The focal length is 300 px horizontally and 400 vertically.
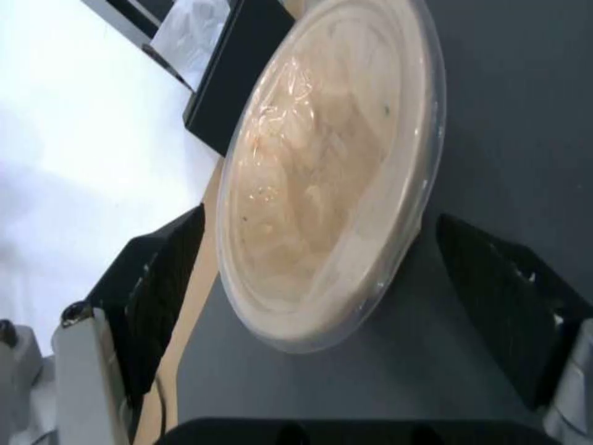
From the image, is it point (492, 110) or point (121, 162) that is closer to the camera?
point (492, 110)

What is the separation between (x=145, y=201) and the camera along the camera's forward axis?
1.958ft

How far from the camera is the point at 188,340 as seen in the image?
391mm

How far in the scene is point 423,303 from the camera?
146 millimetres

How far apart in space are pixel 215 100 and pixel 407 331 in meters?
0.386

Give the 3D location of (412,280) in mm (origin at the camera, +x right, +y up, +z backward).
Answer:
(60, -22, -155)

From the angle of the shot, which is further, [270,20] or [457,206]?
[270,20]

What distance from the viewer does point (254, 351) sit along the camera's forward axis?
0.826 feet

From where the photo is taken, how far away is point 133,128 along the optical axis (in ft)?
1.835

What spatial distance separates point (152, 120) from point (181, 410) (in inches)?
16.08

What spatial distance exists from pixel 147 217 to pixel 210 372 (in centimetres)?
38.7

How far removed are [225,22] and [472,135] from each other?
42.4cm

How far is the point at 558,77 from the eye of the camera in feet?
0.432

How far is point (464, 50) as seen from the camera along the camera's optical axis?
18.0 centimetres

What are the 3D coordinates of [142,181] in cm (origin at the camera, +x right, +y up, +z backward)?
(-30.1, 6.1, -58.6)

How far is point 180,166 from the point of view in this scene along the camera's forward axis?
60.4 centimetres

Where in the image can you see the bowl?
[327, 179]

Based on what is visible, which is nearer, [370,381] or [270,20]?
[370,381]
